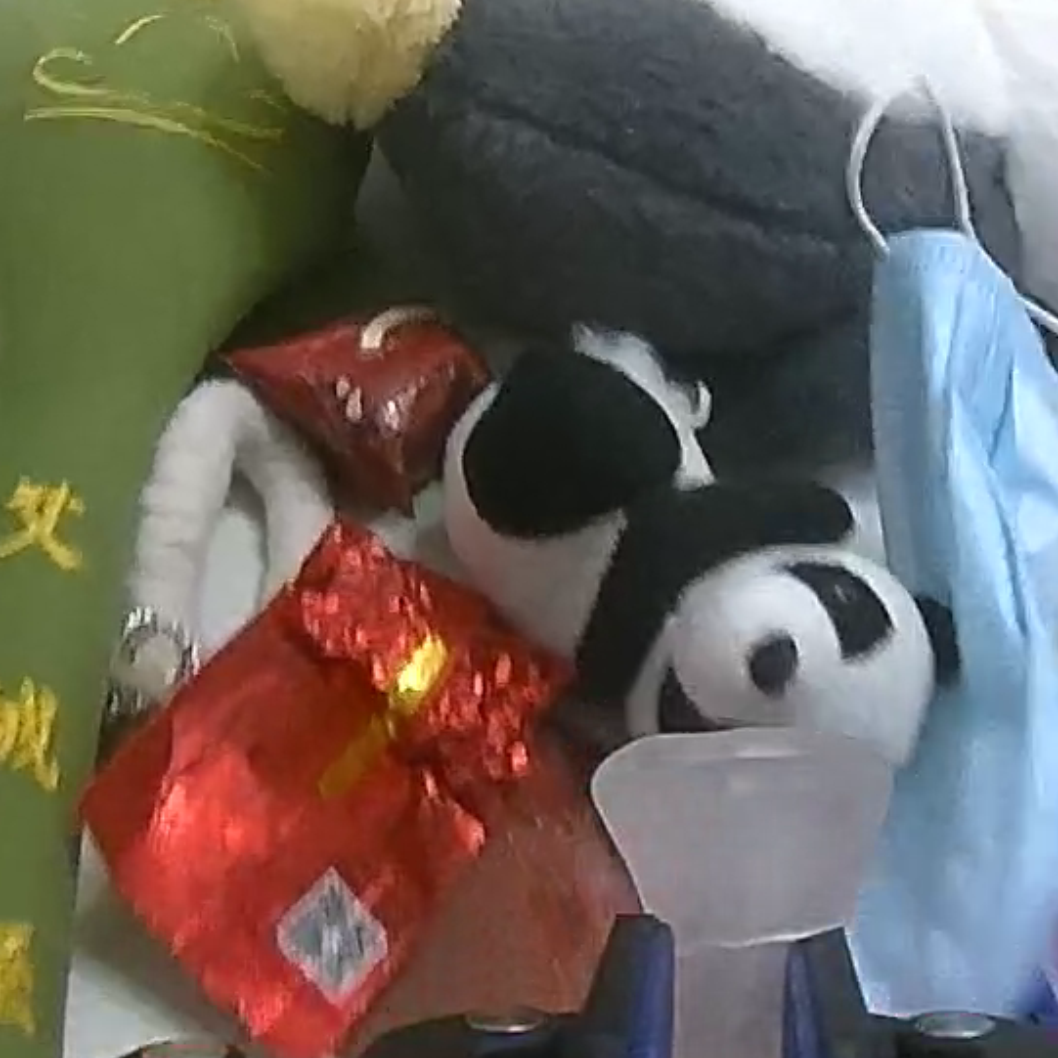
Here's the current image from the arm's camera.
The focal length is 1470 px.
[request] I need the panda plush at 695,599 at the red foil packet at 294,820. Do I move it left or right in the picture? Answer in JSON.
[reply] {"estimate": "left"}
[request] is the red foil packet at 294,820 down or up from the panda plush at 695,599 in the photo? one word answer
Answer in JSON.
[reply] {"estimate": "down"}
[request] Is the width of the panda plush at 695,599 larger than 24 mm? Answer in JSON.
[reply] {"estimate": true}
